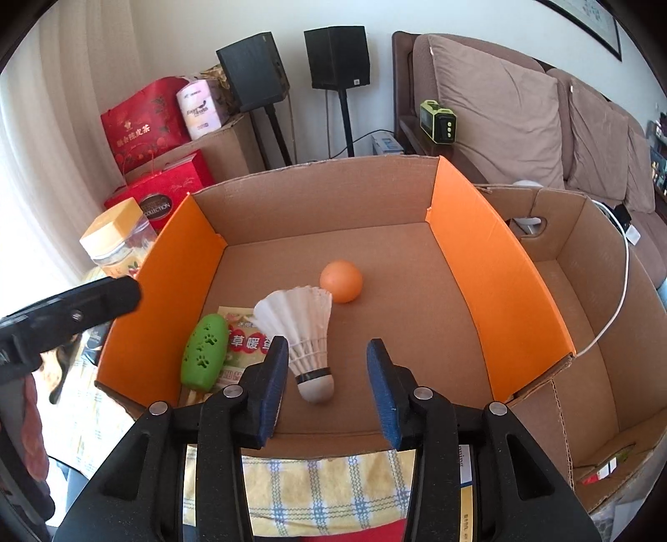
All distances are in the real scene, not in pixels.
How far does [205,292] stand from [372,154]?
94.3 cm

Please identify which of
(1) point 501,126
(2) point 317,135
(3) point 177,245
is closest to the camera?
(3) point 177,245

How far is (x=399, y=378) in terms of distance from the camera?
0.087 m

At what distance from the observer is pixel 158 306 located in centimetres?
19.8

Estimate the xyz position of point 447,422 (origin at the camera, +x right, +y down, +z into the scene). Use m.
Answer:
(0.036, 0.043, 0.061)

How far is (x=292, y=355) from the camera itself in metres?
0.177

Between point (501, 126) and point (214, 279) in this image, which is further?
point (501, 126)

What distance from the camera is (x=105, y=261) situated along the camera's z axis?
0.786ft

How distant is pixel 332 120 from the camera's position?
840mm

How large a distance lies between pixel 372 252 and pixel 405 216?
0.222ft

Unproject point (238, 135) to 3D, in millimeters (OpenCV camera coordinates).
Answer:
(-232, -371, 573)

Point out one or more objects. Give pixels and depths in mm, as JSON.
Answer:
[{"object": "orange ball", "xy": [342, 280], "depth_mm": 224}, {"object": "white shuttlecock", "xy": [305, 328], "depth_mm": 179}, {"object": "green paw-print toy", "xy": [204, 352], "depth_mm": 190}, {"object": "orange-sided cardboard box", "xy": [492, 267], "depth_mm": 173}, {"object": "yellow sachet", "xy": [241, 328], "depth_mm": 235}]

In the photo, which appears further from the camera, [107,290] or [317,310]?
[317,310]

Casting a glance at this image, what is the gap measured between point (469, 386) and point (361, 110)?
0.982 metres

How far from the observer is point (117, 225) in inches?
8.43

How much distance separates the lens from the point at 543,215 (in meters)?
0.264

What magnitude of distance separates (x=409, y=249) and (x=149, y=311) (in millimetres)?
274

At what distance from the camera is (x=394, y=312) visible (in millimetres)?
230
